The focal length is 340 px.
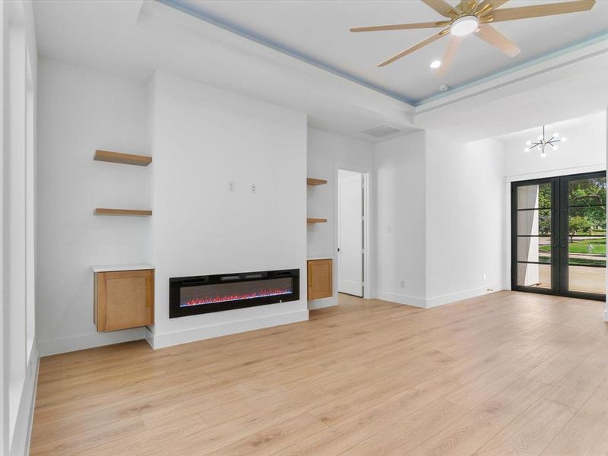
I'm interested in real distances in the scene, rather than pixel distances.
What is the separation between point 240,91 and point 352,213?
325 cm

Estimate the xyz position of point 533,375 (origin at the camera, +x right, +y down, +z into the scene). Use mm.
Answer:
(1903, 1224, 2842)

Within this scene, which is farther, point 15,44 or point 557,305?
point 557,305

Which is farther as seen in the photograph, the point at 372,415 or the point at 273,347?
the point at 273,347

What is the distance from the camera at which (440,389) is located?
8.48 feet

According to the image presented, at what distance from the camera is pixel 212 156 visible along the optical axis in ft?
12.9

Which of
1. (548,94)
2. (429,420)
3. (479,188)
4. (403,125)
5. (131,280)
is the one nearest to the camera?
(429,420)

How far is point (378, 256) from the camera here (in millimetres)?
6148

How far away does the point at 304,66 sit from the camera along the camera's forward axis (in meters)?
3.91

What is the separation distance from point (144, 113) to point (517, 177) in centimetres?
700

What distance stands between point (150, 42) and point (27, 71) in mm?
1009

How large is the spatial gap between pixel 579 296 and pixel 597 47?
464 cm

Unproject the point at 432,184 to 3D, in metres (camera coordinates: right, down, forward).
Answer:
(2.11, -0.72, 5.66)

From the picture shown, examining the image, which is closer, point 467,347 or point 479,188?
point 467,347

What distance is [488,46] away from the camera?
3.73 m

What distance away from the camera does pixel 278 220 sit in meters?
4.49

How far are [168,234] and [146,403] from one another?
1.73m

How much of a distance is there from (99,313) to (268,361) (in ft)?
5.44

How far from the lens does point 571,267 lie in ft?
20.9

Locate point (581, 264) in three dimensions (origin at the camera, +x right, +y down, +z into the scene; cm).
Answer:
(505, 66, 626)

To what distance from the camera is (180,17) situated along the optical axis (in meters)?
3.03

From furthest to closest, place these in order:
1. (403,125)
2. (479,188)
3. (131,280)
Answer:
1. (479,188)
2. (403,125)
3. (131,280)

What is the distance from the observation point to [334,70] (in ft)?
14.1
